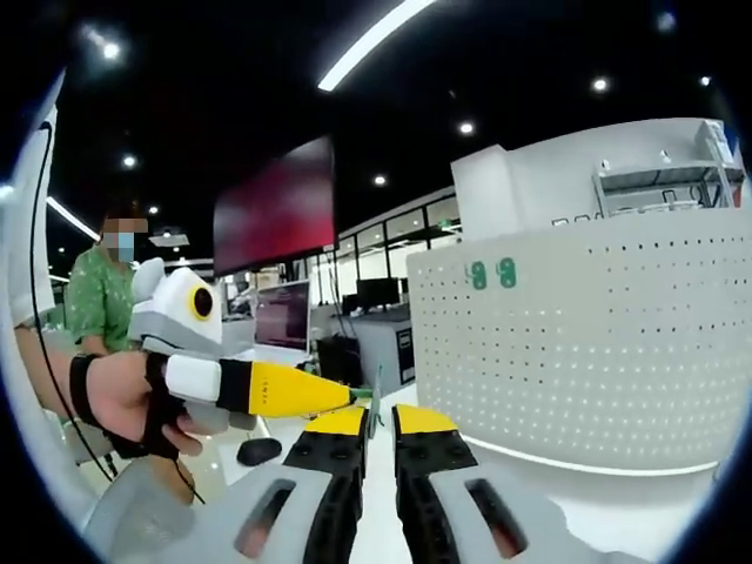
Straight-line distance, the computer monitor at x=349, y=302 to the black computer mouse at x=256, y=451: 2.653 m.
